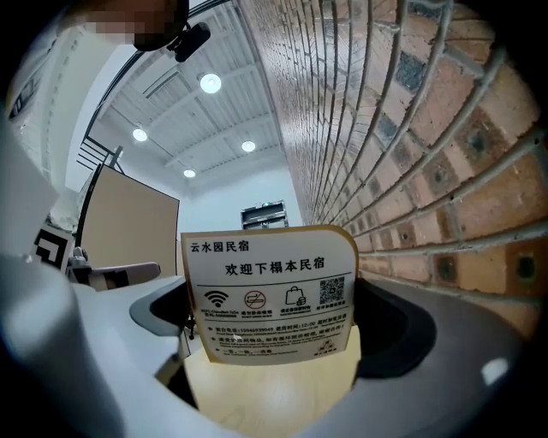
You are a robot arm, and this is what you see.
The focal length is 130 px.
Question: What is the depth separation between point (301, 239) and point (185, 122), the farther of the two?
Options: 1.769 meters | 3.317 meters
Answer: 3.317 meters

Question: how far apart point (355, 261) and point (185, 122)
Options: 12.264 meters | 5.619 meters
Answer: 5.619 meters

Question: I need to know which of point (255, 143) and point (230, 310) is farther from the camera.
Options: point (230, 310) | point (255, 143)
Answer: point (255, 143)

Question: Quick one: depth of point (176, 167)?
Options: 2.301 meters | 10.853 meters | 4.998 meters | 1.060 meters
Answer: 4.998 meters

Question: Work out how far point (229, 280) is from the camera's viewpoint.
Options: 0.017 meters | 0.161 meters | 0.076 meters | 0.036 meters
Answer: 0.076 meters

